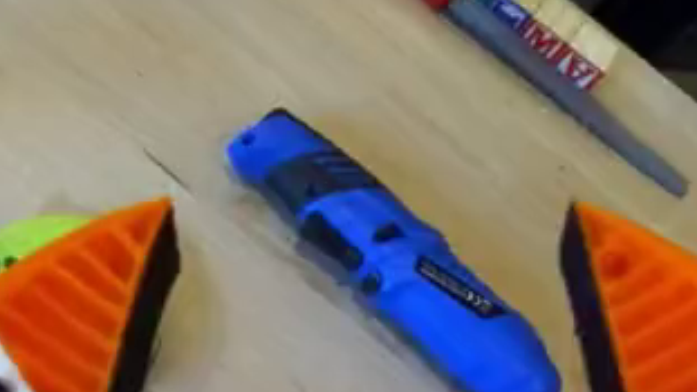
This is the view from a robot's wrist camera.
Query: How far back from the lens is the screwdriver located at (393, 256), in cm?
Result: It's roughly 40.0 centimeters from the lens.
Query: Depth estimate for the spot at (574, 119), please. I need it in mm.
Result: It's 544 millimeters away.
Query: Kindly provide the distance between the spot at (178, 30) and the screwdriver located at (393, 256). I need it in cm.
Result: Approximately 18.2 centimeters.
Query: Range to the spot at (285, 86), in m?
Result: I'd say 0.471 meters.
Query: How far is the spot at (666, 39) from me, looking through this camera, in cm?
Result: 158.5 centimeters, roughly.
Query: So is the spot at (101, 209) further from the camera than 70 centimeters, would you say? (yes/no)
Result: no
